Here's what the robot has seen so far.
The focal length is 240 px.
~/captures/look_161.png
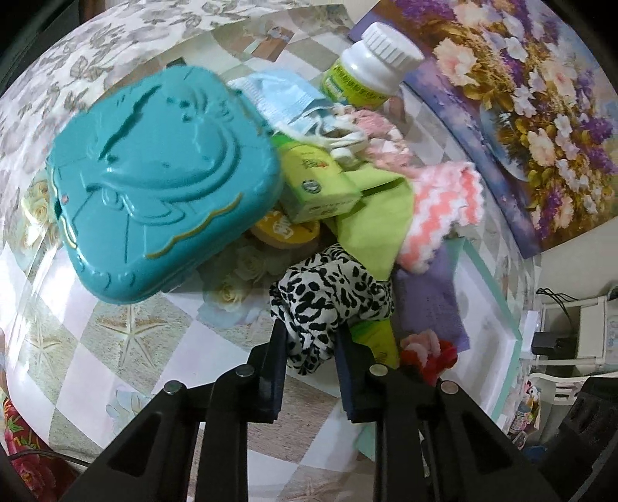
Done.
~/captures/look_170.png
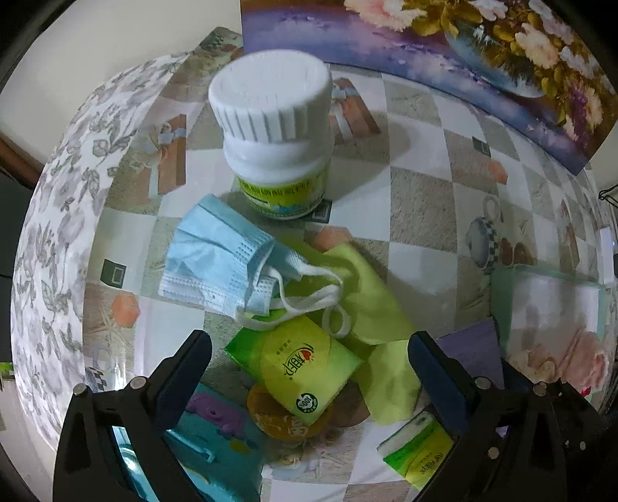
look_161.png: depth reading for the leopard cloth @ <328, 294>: 10.6 cm.
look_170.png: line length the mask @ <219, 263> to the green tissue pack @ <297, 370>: 7.1 cm.
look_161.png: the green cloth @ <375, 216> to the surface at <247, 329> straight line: 11.2 cm.
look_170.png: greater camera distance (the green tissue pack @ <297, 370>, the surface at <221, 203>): The surface at <221, 203>.
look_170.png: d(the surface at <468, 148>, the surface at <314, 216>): 18.2 cm.
